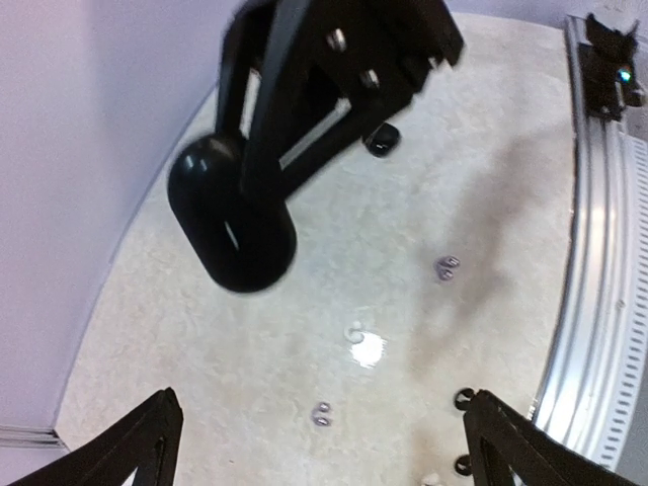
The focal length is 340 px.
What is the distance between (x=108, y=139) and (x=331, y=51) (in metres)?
0.585

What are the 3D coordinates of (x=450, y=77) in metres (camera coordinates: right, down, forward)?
(0.220, -0.275, 0.517)

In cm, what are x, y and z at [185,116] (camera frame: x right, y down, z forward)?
(-29.1, -26.2, 67.3)

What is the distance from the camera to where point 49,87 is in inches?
15.45

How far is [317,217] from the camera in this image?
1.581ft

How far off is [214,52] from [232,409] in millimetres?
716

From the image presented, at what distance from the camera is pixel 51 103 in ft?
1.330

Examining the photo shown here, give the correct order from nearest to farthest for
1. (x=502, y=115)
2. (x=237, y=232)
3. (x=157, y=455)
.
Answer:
(x=157, y=455), (x=237, y=232), (x=502, y=115)

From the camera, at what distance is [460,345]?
14.15 inches

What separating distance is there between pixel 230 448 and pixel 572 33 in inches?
36.85

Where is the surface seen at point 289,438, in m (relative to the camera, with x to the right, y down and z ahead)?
(-0.039, 0.243, 0.371)

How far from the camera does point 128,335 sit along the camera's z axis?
50.1cm

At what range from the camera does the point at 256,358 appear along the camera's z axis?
0.425m

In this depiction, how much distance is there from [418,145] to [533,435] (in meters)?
0.465

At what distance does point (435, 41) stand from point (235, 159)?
0.090 m

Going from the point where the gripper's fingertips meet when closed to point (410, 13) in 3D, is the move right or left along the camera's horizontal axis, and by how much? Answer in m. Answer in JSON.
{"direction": "right", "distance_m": 0.033}

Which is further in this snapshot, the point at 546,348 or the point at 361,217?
the point at 361,217

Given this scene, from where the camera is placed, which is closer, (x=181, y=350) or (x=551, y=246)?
(x=551, y=246)

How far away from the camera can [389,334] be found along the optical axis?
15.35 inches

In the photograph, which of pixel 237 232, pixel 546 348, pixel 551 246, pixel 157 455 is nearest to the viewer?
pixel 157 455

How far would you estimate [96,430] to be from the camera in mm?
446

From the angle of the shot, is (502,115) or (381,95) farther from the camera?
(502,115)

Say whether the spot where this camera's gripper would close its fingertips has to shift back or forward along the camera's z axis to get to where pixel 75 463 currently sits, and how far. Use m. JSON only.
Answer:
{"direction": "back", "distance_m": 0.041}

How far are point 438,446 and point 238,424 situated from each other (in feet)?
0.817

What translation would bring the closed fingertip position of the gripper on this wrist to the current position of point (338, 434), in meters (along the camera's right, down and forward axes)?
(0.020, 0.176, 0.265)

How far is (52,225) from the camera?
46.4cm

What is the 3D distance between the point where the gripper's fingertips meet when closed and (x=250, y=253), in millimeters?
62
